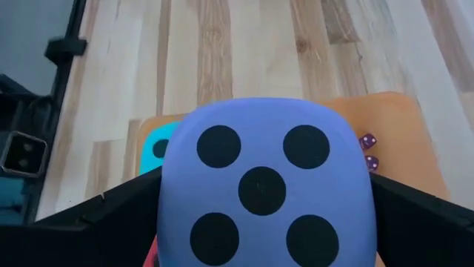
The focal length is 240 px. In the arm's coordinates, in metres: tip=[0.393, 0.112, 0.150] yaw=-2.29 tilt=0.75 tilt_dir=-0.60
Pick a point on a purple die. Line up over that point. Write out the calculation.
Purple die: at (265, 205)
Spot straight below the gripper: (261, 175)
Error right in the image ≈ 0.002 m
Error up in the image ≈ -0.016 m
Image right, in the arm's axes = (cos(yaw), sin(yaw)) = (cos(-2.29), sin(-2.29)) = (-0.659, -0.752)
Image up, in the arm's axes = (-sin(yaw), cos(yaw)) = (0.752, -0.659)
Move = error right · image right + error up · image up = 0.002 · (-0.659, -0.752) + (-0.016) · (0.752, -0.659) = (-0.013, 0.009) m
New position = tip + move = (0.393, 0.112) + (-0.013, 0.009) = (0.380, 0.121) m
Distance to move = √((-0.013)² + 0.009²) = 0.016 m
Lined up already (within 0.02 m)? 0.016 < 0.02, so yes
